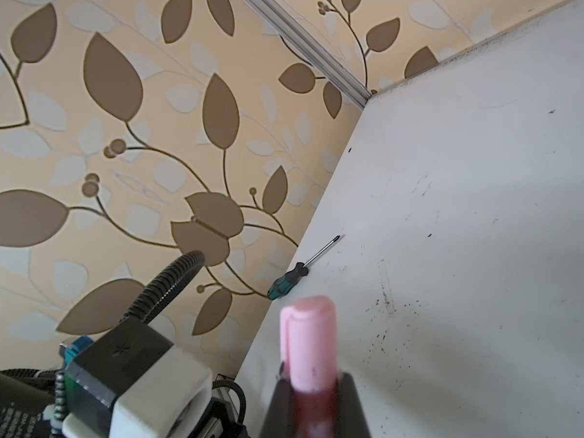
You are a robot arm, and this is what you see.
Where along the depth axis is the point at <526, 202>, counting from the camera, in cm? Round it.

approx. 33 cm

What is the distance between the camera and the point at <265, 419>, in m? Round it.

approx. 0.08 m

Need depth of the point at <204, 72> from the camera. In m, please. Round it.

approx. 0.72 m

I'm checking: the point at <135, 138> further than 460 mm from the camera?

yes

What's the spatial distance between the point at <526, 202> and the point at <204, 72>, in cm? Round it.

approx. 65 cm

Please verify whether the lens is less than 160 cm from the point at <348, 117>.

yes

